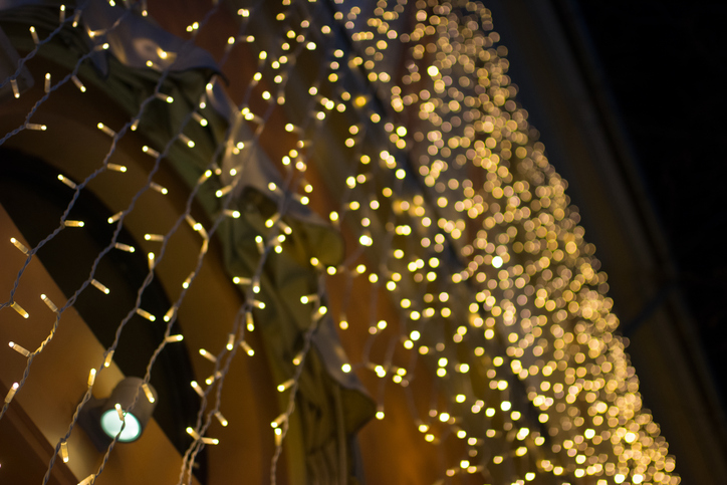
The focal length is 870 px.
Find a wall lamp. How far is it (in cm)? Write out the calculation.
Location: (118, 413)
Edge pixels: (87, 434), (154, 389)
Size in pixels = √((154 − 87)² + (434 − 389)²) = 81 px
Real size ≈ 16.0 cm
Depth = focal length × real size ÷ size in pixels = 870 × 16.0 ÷ 81 = 171.9 cm
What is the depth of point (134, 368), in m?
2.018
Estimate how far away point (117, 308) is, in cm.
201.6
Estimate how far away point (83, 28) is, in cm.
184.9
